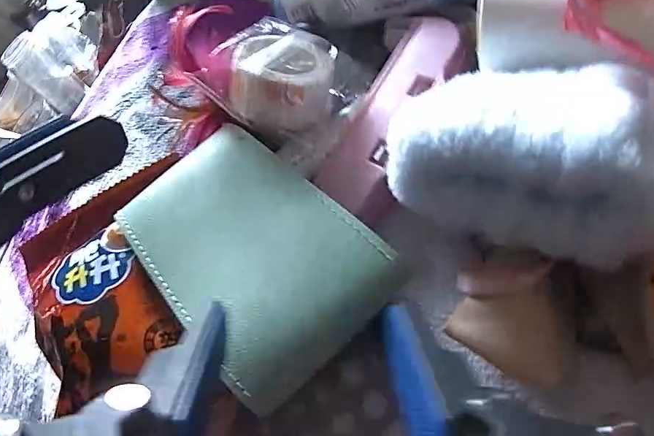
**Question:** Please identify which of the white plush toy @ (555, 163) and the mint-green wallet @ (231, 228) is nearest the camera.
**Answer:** the white plush toy

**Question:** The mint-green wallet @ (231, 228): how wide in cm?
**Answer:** 6.1 cm

